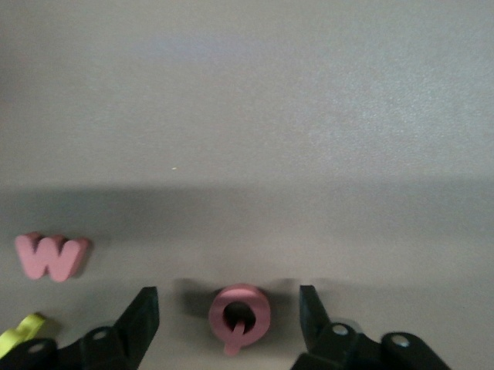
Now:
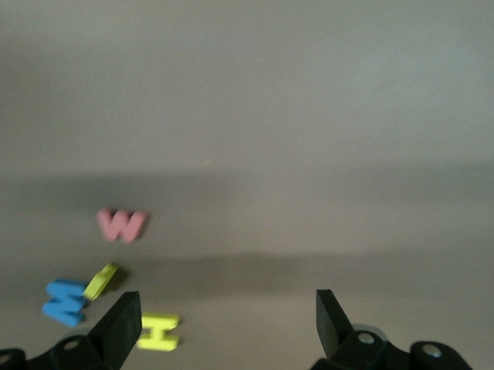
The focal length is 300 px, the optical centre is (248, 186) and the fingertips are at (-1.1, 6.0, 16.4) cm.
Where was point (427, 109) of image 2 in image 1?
out of view
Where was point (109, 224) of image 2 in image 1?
[32, 256]
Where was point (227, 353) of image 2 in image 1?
out of view
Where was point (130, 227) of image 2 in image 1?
[62, 260]
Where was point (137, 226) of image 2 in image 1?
[72, 259]
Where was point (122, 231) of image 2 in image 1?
[50, 266]
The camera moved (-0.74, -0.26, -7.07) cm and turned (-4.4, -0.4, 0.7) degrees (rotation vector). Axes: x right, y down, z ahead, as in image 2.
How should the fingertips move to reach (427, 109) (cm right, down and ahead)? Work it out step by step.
Same point in image 1: out of view, so can't triangulate
Estimated depth ≈ 21.9 cm
Right of the camera ≈ 13.2 cm
Down from the camera ≈ -5.7 cm
Offset = (right, down, depth) - fingertips = (13.2, -5.7, 21.9) - (-1.1, 6.0, 16.4) = (14.3, -11.7, 5.5) cm
Between the fingers? no
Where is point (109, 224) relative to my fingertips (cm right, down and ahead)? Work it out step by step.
Same point in image 1: (32, 256)
Lens distortion: small
With the camera's turn undone = (32, 256) rotated by (4.4, 0.4, -0.7) degrees = (39, 234)
Parallax in x = 39 - 109 = -70 px
Pixels from centre = 39 - 248 = -209 px
Depth = (focal length · move right - pixels from centre · move ahead) / parallax = (300 · (-0.74) - (-209) · (-7.07)) / (-70) = (-222 - 1477.63) / (-70) = -1699.63 / (-70) = 24.3 cm
Right of the camera = (x - centre x) · depth / focal length = (109 - 248) · 24.3 / 300 = -11.3 cm
Down from the camera = (y - centre y) · depth / focal length = (224 - 186) · 24.3 / 300 = 3.1 cm
Offset = (right, down, depth) - fingertips = (-11.3, 3.1, 24.3) - (-1.1, 6.0, 16.4) = (-10.2, -2.9, 7.9) cm
Between the fingers? no
